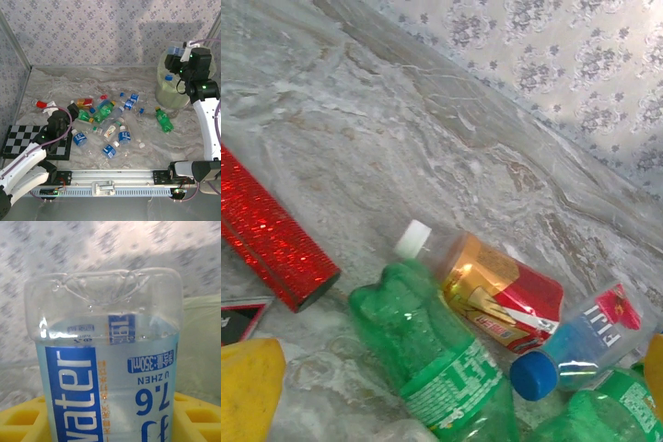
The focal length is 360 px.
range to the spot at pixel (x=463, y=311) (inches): 10.5
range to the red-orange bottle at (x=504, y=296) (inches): 10.1
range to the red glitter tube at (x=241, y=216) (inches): 8.9
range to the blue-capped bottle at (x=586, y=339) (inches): 10.5
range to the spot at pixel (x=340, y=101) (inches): 14.3
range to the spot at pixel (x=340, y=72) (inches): 15.3
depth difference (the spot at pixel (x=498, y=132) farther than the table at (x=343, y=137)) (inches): 4.7
